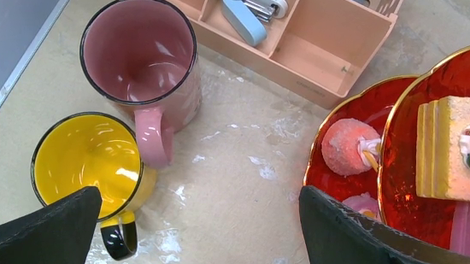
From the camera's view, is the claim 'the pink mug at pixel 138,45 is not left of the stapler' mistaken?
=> Yes
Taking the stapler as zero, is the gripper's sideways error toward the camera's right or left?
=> Left
